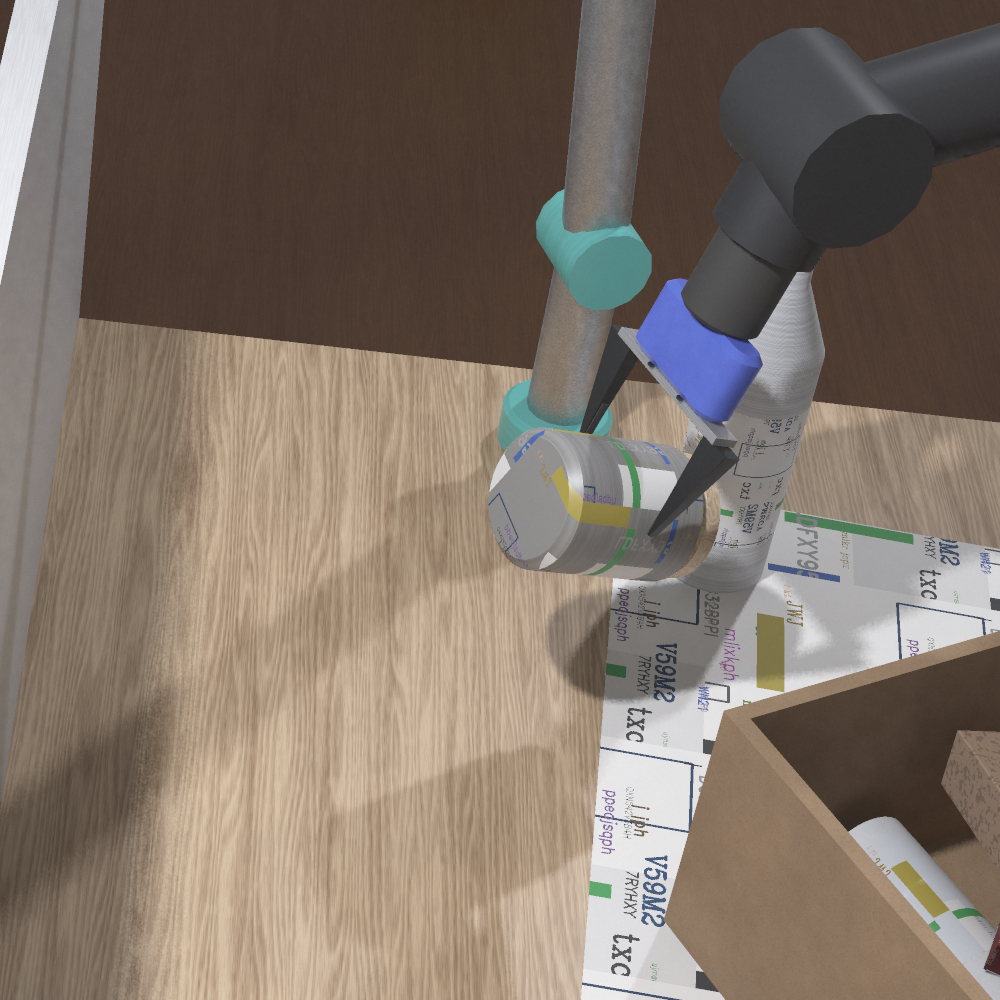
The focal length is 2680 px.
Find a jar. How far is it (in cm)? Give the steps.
Pixel: (596, 507)
Opposite edges: (489, 492), (718, 523)
Apparent span = √((718 - 489)² + (523 - 492)²) = 231 px
True span ≈ 14.3 cm
Distance from the camera = focal length · true span / apparent span = 2680 · 14.3 / 231 = 165.9 cm
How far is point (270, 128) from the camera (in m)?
4.01
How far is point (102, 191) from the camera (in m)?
3.80
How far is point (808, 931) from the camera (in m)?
1.46
